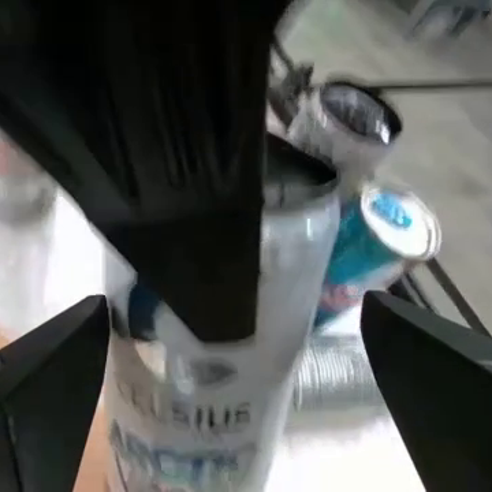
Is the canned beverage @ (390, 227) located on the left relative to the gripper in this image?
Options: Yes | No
No
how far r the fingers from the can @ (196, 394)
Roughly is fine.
2 centimeters
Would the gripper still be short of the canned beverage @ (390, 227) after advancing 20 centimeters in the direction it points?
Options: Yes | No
No
